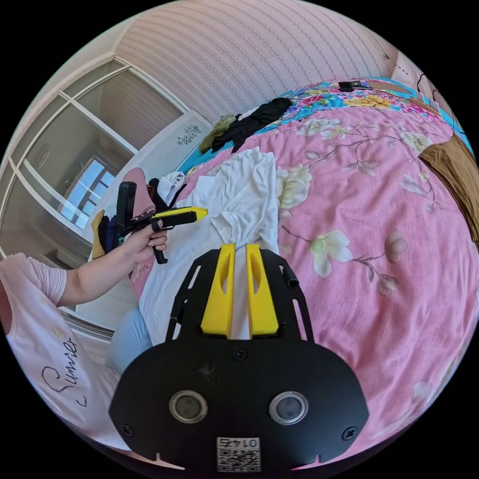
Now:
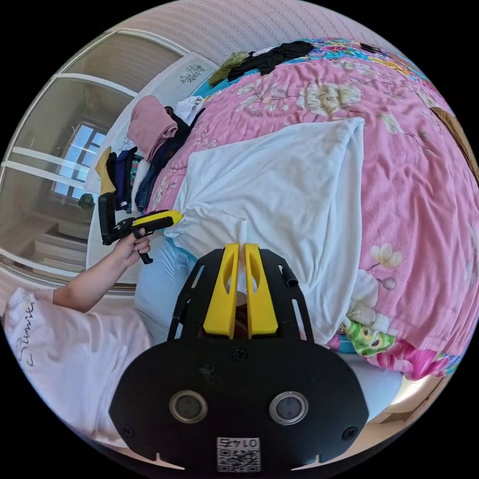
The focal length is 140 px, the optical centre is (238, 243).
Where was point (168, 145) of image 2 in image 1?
hidden
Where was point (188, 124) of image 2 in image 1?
[167, 203]
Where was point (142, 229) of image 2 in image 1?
moved
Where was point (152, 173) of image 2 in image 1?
hidden
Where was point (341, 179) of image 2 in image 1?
hidden
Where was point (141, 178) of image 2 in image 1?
hidden
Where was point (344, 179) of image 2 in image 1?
hidden
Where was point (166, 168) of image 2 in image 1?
hidden
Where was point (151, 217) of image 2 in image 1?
moved
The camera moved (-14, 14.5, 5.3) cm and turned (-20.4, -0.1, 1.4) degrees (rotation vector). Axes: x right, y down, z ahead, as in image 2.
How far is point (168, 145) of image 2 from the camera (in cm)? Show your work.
Same point in image 1: hidden, so can't triangulate
Estimated depth ~ 50.2 cm
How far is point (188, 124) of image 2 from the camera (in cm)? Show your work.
Same point in image 1: (167, 203)
Lens distortion: too large to triangulate
Estimated depth ~ 49.2 cm
